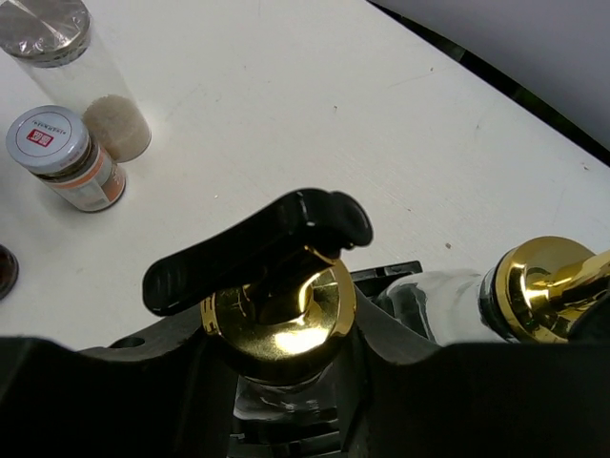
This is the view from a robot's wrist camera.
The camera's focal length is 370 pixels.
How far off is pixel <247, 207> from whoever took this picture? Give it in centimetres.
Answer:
about 39.8 centimetres
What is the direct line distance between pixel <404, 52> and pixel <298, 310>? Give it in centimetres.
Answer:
about 48.4 centimetres
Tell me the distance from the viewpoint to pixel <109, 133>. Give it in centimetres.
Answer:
about 36.6 centimetres
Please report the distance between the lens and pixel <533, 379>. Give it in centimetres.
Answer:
about 3.2 centimetres
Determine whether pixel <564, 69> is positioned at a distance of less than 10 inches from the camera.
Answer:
nope
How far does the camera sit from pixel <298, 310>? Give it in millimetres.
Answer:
about 95 millimetres
